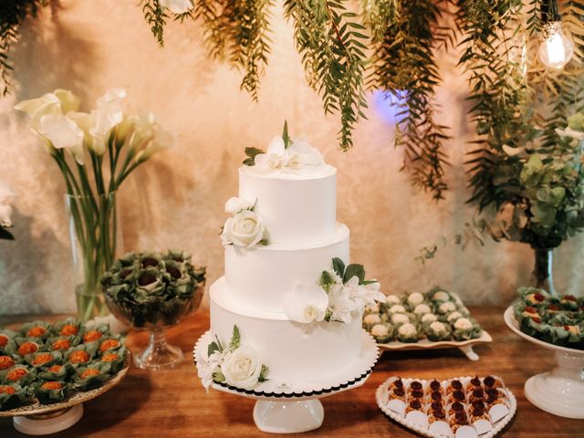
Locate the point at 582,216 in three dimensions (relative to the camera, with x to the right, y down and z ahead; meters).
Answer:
(0.78, -0.01, 1.74)

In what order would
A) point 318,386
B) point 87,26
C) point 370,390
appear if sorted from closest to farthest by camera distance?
1. point 318,386
2. point 370,390
3. point 87,26

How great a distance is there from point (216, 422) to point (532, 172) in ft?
3.28

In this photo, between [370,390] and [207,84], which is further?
[207,84]

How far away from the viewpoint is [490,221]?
1.98 meters

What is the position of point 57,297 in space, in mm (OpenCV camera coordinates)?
(-743, 247, 2053)

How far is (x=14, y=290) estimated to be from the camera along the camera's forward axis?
2.04 metres

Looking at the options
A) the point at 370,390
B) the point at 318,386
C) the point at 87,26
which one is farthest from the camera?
the point at 87,26

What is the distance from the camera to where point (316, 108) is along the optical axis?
1890mm

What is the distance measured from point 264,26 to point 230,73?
0.20 meters

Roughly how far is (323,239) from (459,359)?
61cm

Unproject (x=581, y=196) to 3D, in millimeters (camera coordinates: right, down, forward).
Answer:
(766, -59, 1718)

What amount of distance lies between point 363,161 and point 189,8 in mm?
687

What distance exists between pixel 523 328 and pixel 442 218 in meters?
0.54

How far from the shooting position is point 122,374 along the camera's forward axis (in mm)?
1457

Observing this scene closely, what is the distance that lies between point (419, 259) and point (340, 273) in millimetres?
694

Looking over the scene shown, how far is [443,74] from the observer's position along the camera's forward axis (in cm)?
188

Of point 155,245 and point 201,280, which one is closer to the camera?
point 201,280

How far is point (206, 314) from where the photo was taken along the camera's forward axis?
2.03m

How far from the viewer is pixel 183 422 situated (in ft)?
4.74

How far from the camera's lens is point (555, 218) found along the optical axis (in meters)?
1.73

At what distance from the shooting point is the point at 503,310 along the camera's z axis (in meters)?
2.03

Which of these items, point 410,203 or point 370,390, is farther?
point 410,203
